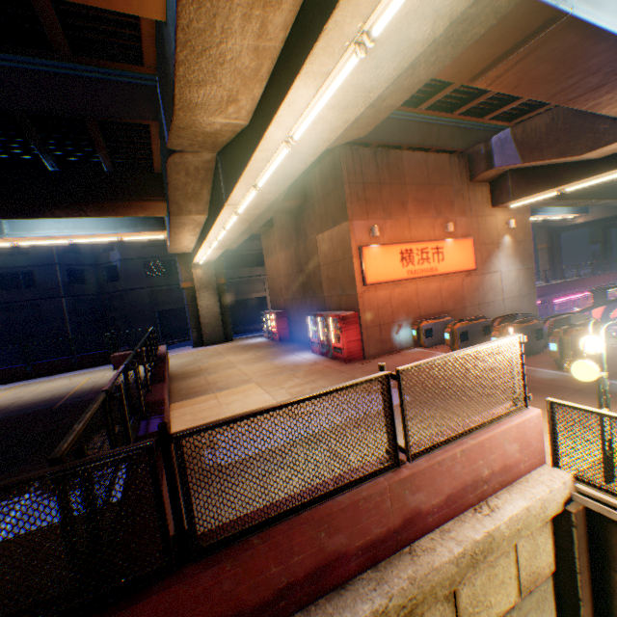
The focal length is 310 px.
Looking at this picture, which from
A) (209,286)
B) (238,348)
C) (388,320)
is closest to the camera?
(388,320)

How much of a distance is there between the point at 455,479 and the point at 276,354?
13.1 metres

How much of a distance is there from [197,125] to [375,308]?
9.36 metres

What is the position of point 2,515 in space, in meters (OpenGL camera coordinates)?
(-5.47, -3.69, -5.51)

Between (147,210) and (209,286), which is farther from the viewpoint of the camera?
(209,286)

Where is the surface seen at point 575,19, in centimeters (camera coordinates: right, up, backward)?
(506, 548, -586)

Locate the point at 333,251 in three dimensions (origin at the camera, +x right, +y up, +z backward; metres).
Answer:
(1.12, 2.62, -14.11)

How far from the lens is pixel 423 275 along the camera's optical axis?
46.3 feet

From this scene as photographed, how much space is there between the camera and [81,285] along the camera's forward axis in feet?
99.2

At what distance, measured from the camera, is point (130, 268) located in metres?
30.9

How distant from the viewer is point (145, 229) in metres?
17.5

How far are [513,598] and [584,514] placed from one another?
156cm

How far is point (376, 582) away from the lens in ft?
10.9

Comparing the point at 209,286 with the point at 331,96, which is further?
the point at 209,286

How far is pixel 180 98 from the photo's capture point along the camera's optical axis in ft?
17.5

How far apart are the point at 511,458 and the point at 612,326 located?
119ft

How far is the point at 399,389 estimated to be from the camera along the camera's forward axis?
3734 mm

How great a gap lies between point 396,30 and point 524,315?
1350cm

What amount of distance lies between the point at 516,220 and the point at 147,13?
1877 centimetres

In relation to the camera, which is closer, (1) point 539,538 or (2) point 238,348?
(1) point 539,538

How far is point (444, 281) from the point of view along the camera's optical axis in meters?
14.9

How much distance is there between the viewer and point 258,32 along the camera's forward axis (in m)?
4.19

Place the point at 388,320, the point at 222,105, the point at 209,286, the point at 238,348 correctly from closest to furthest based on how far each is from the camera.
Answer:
the point at 222,105
the point at 388,320
the point at 238,348
the point at 209,286
